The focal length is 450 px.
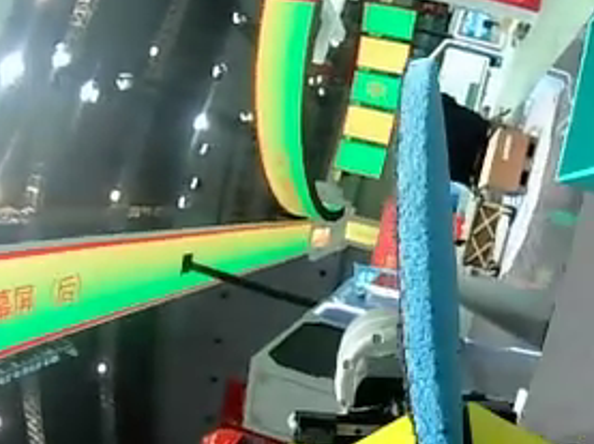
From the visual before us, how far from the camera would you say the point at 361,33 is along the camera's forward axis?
771.6 cm

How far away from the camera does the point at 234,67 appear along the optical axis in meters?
7.82

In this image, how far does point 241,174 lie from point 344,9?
368.4 cm

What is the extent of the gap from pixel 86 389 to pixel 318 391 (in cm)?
394.5

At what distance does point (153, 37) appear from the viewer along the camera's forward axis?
20.264 feet

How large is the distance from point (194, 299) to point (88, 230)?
259.8cm

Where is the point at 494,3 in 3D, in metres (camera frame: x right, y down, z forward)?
(2.950, -3.659, 6.315)

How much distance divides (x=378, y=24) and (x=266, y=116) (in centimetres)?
256.7

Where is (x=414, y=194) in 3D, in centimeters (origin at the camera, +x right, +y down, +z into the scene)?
(2.2, -0.5, 8.3)

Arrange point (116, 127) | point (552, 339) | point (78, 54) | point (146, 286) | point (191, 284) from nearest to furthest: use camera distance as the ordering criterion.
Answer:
point (552, 339) → point (78, 54) → point (116, 127) → point (146, 286) → point (191, 284)

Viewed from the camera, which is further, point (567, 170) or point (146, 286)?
point (146, 286)

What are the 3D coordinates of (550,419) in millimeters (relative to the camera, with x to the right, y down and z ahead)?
(454, 380, 700)

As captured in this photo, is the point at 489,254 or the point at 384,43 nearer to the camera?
the point at 489,254

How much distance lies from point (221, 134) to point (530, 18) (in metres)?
5.62

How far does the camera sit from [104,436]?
6766mm

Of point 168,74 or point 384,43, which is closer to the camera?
point 168,74

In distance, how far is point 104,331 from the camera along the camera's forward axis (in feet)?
21.95

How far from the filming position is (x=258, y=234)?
8.34 meters

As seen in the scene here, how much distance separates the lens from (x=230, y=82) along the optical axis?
789.3cm

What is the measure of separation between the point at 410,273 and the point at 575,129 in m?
0.68

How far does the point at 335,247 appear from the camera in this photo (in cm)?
847.6

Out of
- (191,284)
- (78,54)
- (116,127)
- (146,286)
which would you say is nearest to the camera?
(78,54)

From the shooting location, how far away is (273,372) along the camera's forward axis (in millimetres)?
5552
